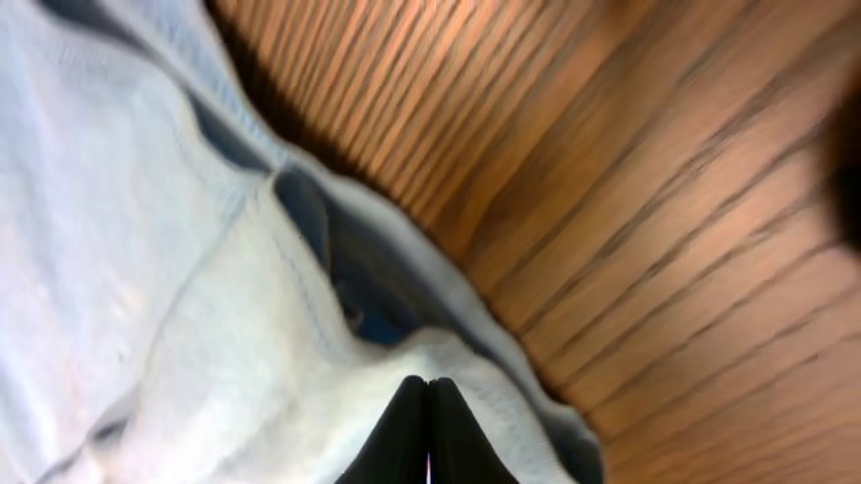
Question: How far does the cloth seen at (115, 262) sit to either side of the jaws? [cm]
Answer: 9.8 cm to the left

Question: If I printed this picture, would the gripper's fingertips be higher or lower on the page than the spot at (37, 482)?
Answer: higher

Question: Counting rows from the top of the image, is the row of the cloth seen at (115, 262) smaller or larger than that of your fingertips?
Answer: smaller

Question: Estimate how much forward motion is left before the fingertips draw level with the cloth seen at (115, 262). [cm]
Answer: 4.8 cm

